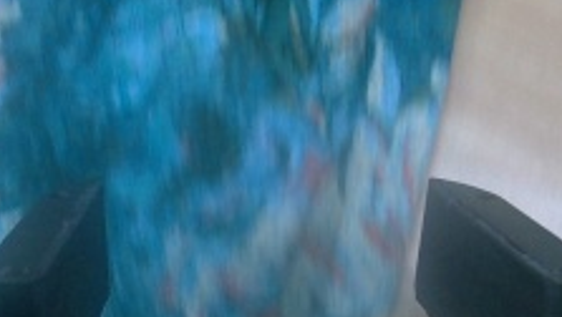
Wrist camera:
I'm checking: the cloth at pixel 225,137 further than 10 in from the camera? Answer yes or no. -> No
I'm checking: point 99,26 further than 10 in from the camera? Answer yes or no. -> No
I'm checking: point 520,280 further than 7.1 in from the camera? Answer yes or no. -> No
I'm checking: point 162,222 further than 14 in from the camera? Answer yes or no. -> No
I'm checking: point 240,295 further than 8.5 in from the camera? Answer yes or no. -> No
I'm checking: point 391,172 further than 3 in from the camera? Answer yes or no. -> Yes
